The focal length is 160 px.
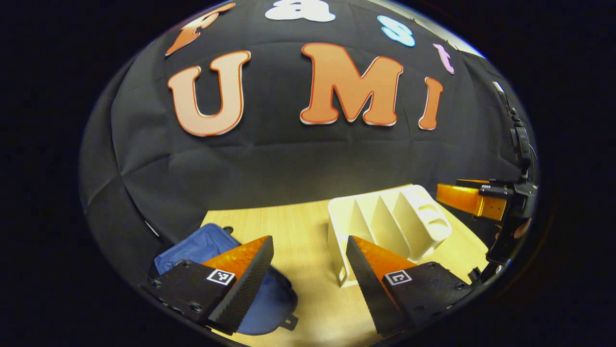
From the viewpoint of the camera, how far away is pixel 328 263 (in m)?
0.387

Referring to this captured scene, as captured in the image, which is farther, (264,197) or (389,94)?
(264,197)

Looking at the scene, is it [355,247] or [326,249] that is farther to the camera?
[326,249]

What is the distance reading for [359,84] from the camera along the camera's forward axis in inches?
14.34

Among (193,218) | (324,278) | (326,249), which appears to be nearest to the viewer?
(324,278)

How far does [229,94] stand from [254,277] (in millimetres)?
472

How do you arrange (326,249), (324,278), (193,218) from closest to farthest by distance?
(324,278) → (326,249) → (193,218)

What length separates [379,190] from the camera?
0.677m

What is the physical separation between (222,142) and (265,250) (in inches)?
18.01

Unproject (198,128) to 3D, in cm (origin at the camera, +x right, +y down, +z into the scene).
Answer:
(-36.2, -18.3, 39.3)

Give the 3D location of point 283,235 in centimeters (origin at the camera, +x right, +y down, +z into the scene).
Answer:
(-8.3, 23.2, 49.8)

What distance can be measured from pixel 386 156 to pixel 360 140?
0.151 m

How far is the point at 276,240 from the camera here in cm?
47.6

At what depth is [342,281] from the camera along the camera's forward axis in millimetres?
281

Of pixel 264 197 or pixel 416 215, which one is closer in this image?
pixel 416 215

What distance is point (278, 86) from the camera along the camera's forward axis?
13.99 inches

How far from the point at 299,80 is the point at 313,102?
0.289 feet

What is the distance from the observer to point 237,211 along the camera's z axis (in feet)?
2.021

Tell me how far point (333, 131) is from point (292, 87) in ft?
0.663

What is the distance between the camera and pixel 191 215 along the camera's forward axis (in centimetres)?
57.4

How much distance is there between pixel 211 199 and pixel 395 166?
82.5cm

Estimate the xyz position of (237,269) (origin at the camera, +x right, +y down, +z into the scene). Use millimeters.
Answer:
(-46, 70, 77)

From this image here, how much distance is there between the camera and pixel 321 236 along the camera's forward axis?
0.488 meters
